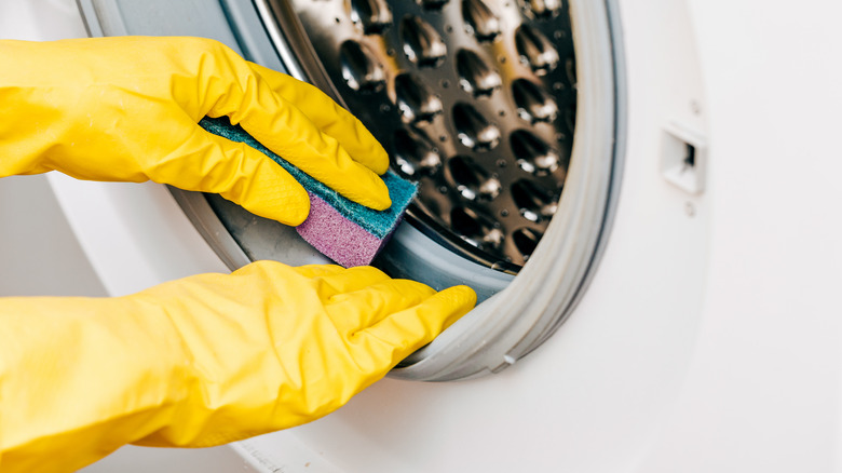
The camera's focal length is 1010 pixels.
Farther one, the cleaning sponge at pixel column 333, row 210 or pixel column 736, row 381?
the cleaning sponge at pixel column 333, row 210
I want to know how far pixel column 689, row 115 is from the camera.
about 10.4 inches
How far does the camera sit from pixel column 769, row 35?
about 9.8 inches
